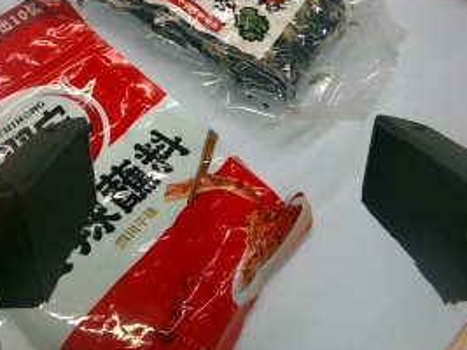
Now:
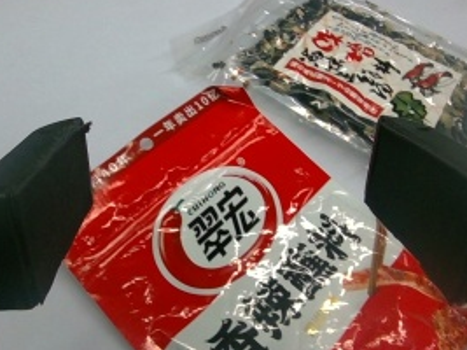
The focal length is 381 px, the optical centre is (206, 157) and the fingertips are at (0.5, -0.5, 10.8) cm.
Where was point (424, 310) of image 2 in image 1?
[239, 212]
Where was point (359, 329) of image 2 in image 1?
[172, 236]
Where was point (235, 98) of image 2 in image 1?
[59, 13]
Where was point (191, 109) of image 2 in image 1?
[5, 23]
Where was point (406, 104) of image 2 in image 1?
[250, 19]
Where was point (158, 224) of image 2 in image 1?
out of view
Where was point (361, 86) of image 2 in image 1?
[204, 2]
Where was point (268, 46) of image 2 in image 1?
out of view
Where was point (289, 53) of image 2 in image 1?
out of view
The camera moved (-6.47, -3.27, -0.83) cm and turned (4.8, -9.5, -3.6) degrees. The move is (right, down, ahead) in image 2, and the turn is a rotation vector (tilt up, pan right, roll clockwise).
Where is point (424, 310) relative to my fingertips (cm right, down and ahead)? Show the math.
Same point in image 1: (239, 212)
Lens distortion: small
Without the rotation = (239, 212) rotated by (-4.8, 9.5, 3.6) degrees = (300, 251)
Disparity in x = 300 − 424 = -124 px
Pixels from centre = 300 − 206 = 94 px
Depth = (focal length × move right − pixels from centre × move ahead) ÷ disparity = (381 × (-6.47) − 94 × (-0.83)) ÷ (-124) = (-2465.07 − (-78.02)) ÷ (-124) = -2387.05 ÷ (-124) = 19.3 cm
Right of the camera ≈ 11.2 cm
Down from the camera ≈ 7.8 cm
Offset = (right, down, depth) − fingertips = (11.2, 7.8, 19.3) − (0.5, -0.5, 10.8) = (10.7, 8.3, 8.5) cm
Between the fingers? no
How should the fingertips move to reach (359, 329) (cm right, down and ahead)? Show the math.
Same point in image 1: (172, 236)
Lens distortion: small
Without the rotation = (172, 236) rotated by (-4.8, 9.5, 3.6) degrees = (229, 269)
Disparity in x = 229 − 359 = -130 px
Pixels from centre = 229 − 206 = 23 px
Depth = (focal length × move right − pixels from centre × move ahead) ÷ disparity = (381 × (-6.47) − 23 × (-0.83)) ÷ (-130) = (-2465.07 − (-19.09)) ÷ (-130) = -2445.98 ÷ (-130) = 18.8 cm
Right of the camera = (x − centre x) × depth ÷ focal length = (359 − 206) × 18.8 ÷ 381 = 7.5 cm
Down from the camera = (y − centre y) × depth ÷ focal length = (329 − 157) × 18.8 ÷ 381 = 8.5 cm
Offset = (right, down, depth) − fingertips = (7.5, 8.5, 18.8) − (0.5, -0.5, 10.8) = (7.0, 9.0, 8.0) cm
Between the fingers? no
